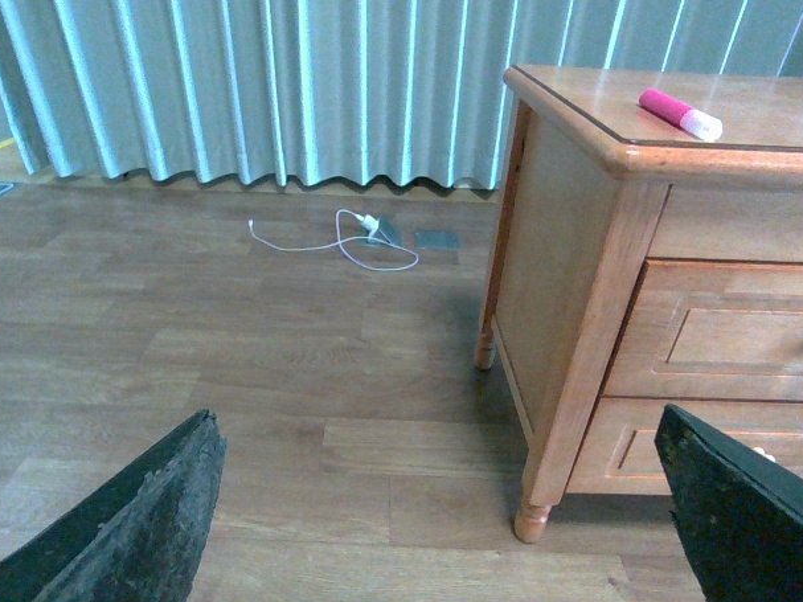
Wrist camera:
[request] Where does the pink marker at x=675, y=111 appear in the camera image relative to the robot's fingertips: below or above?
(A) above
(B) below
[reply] A
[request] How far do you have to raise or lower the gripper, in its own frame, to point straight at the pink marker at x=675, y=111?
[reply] Up by 0.5 cm.
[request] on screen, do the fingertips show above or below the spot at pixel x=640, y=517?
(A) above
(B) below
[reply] A
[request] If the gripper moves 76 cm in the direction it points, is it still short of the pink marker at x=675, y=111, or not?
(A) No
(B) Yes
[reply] A
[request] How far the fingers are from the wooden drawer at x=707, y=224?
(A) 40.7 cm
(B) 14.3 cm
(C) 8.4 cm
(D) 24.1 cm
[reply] A
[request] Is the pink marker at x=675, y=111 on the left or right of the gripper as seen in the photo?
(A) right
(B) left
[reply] A
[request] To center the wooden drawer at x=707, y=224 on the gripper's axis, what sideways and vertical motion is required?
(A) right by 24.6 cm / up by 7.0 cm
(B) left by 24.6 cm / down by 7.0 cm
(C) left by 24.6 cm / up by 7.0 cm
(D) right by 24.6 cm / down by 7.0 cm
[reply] D
